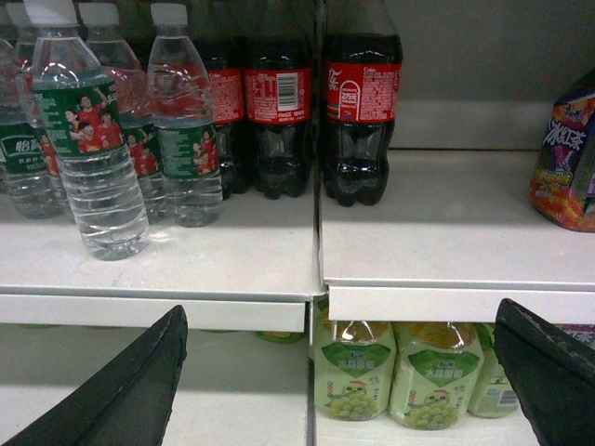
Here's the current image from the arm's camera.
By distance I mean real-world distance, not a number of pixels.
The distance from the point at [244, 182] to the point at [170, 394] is 418 mm.
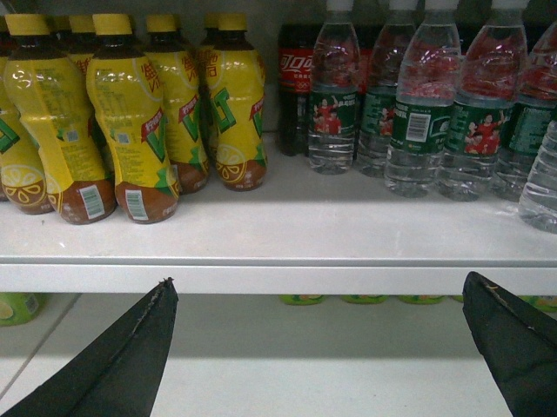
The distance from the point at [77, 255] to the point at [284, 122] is 336 mm.
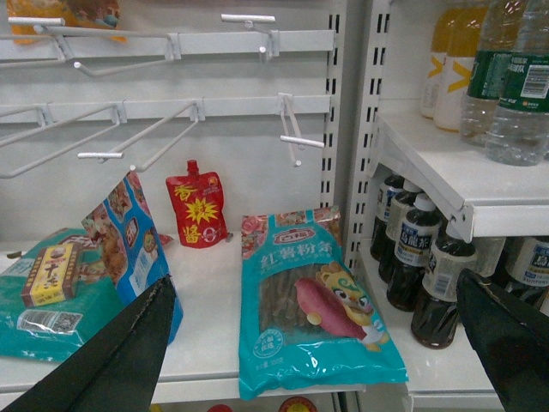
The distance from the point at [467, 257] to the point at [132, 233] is 429 mm.
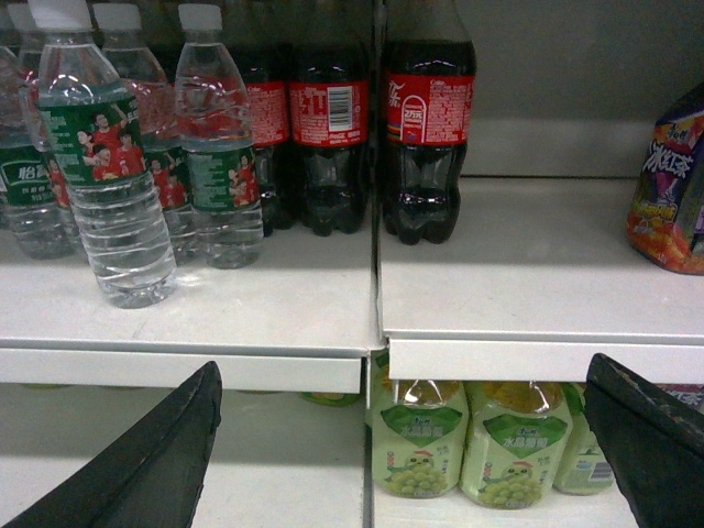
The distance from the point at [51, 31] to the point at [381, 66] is 264 mm.
